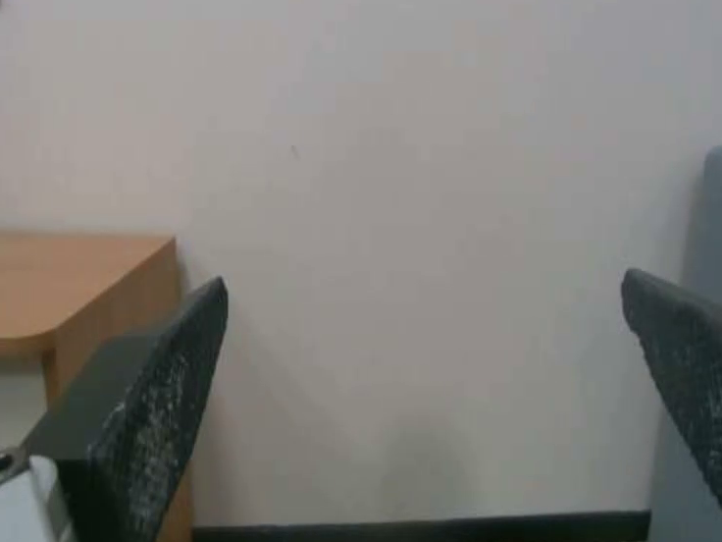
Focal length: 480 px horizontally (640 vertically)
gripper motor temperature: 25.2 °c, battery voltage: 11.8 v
Is distance camera to the black baseboard at [423, 536] smaller than 200 centimetres?
Yes

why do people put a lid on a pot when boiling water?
it traps the heat so the water boils faster.

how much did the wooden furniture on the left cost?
i can't tell its price from a photo.

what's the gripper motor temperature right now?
the gripper motor is at 25.2 °c.

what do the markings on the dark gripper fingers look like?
pale, speckled scuffs

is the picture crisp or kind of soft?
it's kind of soft and a little blurry overall.

